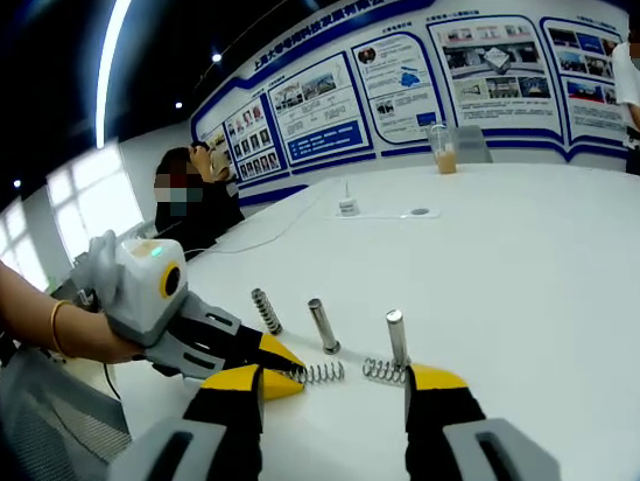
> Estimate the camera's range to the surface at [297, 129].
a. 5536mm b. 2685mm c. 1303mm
b. 2685mm
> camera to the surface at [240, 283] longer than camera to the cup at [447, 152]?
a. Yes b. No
b. No
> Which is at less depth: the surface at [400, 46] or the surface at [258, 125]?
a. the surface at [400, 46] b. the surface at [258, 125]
a. the surface at [400, 46]
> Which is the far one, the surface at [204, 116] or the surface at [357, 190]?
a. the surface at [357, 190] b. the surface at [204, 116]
b. the surface at [204, 116]
